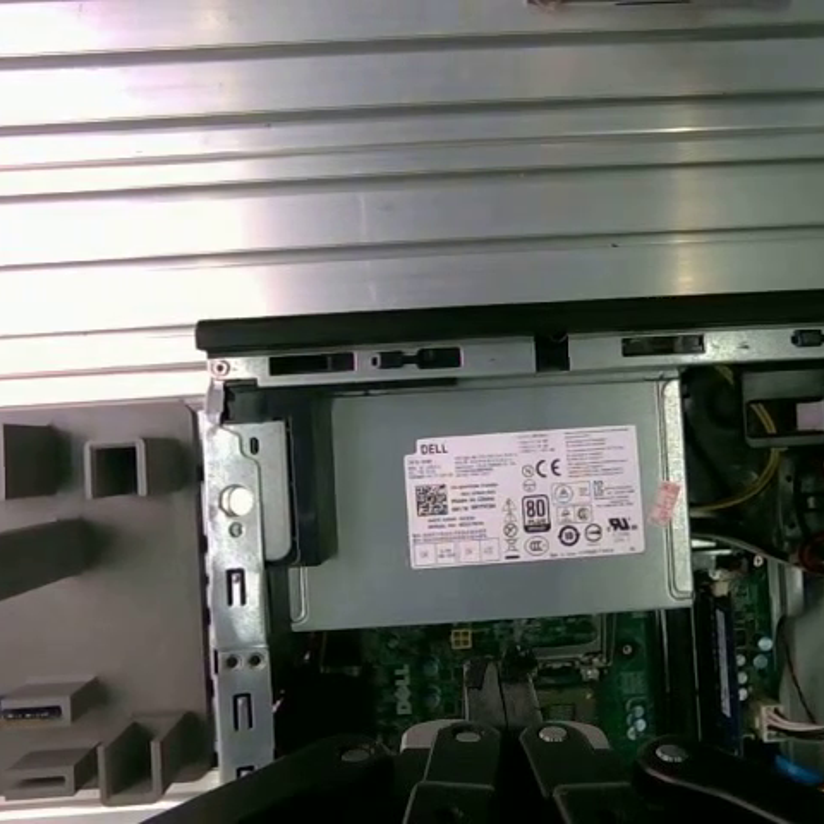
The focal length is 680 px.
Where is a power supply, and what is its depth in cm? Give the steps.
Pixel: (493, 514)
Endpoints: (335, 512), (659, 491)
Apparent span = √((659 − 335)² + (512 − 491)²) = 325 px
Physical span ≈ 10.7 cm
Depth = focal length × physical span / apparent span = 680 × 10.7 / 325 = 22.4 cm
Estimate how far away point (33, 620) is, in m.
0.370
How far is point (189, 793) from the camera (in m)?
0.365
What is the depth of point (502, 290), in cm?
38.8
